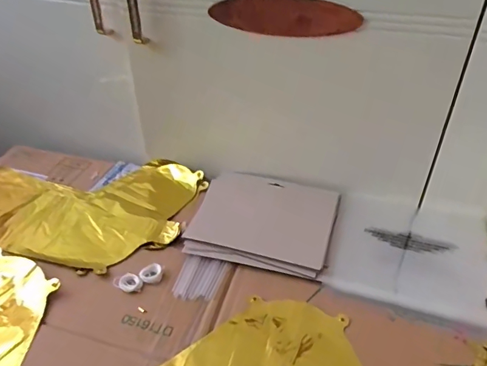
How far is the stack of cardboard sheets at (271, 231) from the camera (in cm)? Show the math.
Edges: (196, 212), (330, 239)
Actual size ≈ 20.0 cm
Apparent size = √((330 - 196)² + (239 - 212)²) = 137 px
Focal length ≈ 440 px
Distance from the camera = focal length · actual size / apparent size = 440 · 20.0 / 137 = 64.2 cm
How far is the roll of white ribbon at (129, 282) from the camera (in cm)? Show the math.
Edges: (118, 283), (143, 283)
Actual size ≈ 3.1 cm
Apparent size = 143 - 118 = 25 px
Distance from the camera = focal length · actual size / apparent size = 440 · 3.1 / 25 = 54.6 cm
